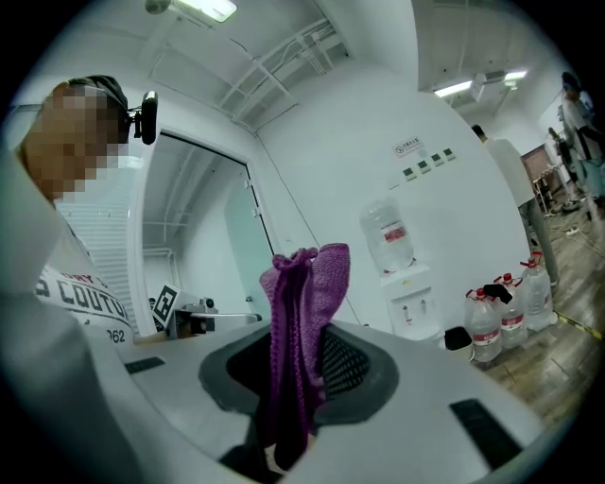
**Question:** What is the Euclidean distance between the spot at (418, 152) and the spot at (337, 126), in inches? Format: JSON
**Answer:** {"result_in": 30.5}

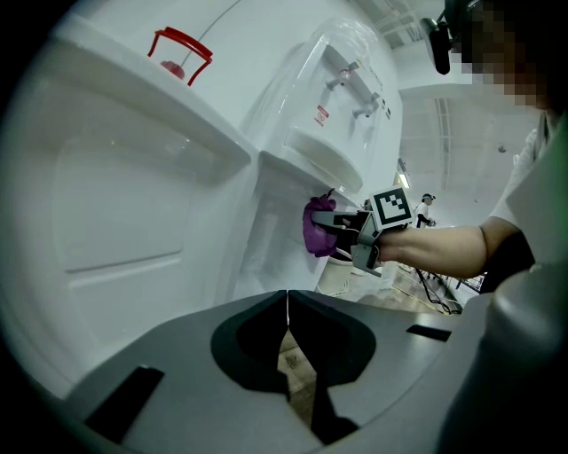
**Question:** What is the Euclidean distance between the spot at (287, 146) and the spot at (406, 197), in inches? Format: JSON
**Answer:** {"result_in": 8.3}

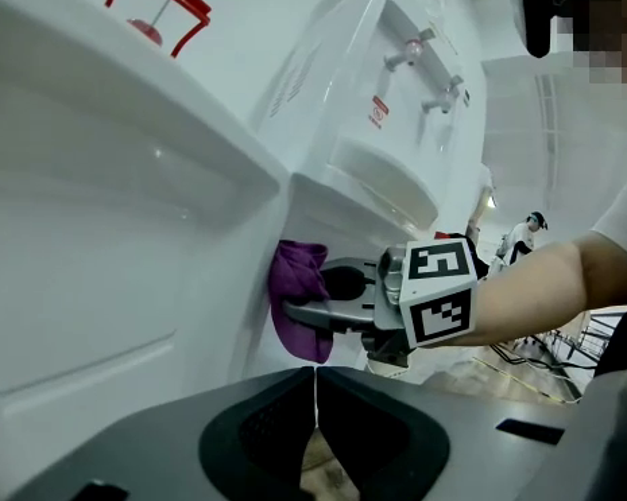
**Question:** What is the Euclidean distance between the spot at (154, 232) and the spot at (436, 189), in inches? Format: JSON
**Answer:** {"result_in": 16.5}

